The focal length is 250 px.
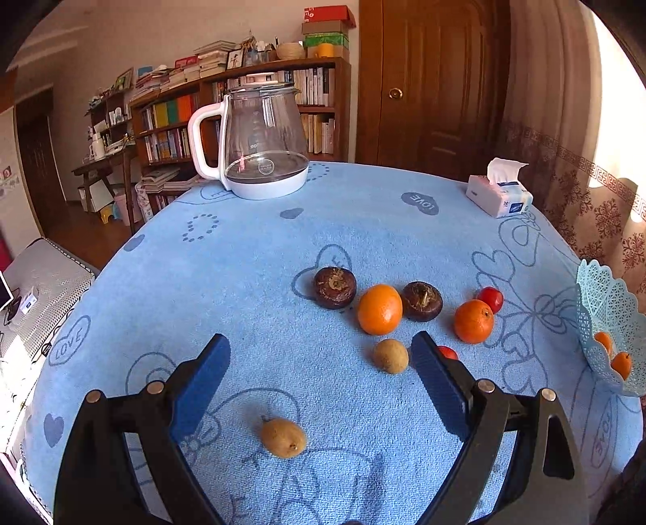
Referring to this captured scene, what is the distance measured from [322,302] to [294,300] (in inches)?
1.14

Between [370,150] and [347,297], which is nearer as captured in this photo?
[347,297]

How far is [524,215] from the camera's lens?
0.374 metres

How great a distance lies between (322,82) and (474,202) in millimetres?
1010

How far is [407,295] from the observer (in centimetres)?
21.2

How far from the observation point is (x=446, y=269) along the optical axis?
0.849ft

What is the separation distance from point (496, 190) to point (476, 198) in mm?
51

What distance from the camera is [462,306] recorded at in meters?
0.193

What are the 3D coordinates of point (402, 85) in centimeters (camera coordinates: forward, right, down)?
(100.5, 43.3, -95.6)

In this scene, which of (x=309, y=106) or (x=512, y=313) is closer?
(x=512, y=313)

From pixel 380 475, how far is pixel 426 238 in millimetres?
275

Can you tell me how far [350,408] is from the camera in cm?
15.4

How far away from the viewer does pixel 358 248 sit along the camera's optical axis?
28.4 centimetres

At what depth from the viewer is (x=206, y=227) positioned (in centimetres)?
31.0

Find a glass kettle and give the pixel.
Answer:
(263, 137)

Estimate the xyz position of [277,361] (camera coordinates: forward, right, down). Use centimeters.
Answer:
(18.2, -3.4, 7.4)

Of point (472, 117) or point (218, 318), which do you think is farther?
point (472, 117)

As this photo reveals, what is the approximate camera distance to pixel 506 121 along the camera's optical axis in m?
0.773

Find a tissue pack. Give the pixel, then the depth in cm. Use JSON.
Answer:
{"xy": [499, 194], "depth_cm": 33.5}
